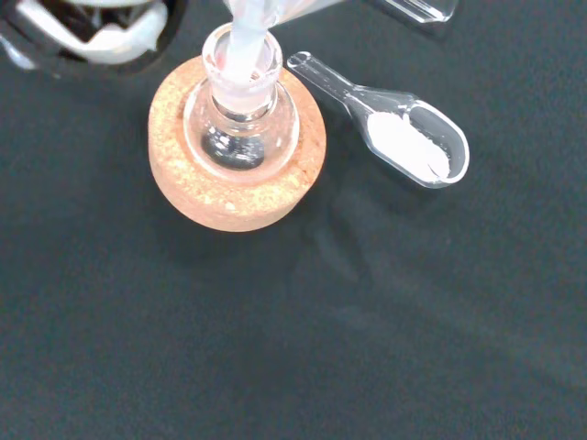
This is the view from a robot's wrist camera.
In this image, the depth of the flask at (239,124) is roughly 22.6 centimeters.
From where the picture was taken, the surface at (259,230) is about 26.8 centimeters away.
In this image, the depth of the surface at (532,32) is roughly 35.1 centimeters.
